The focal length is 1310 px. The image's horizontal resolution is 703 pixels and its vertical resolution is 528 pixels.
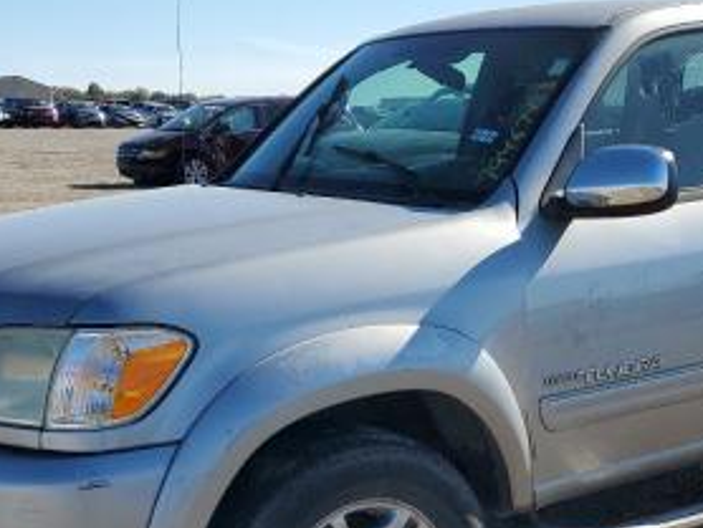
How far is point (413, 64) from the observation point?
464cm

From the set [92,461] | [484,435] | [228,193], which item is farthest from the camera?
[228,193]

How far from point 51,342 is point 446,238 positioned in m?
1.06

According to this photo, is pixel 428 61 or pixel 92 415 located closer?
pixel 92 415

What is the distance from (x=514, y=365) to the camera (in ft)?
11.7

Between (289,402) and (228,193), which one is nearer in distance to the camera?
(289,402)

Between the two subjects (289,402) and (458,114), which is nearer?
(289,402)

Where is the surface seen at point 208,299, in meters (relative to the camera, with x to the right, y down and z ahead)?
(-0.34, 0.09, 3.23)

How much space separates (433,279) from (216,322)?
62 cm

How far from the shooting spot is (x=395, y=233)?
3.57 m

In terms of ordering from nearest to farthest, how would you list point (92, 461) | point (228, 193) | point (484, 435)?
point (92, 461) → point (484, 435) → point (228, 193)

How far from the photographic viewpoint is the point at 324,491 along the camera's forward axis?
327 cm

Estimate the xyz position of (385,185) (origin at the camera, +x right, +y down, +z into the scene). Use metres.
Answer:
(0.11, -0.24, 4.07)

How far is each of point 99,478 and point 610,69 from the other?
6.37ft

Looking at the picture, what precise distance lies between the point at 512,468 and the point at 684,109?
1343mm

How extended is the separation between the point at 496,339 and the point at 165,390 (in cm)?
93

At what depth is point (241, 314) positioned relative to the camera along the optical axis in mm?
3222

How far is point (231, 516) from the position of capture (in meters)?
3.25

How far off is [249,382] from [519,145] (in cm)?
118

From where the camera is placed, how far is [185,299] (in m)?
3.21

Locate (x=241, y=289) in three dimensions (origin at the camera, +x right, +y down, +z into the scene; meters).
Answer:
(-0.27, 0.06, 3.28)

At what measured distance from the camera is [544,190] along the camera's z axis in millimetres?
3745

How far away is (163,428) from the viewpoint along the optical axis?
311 cm
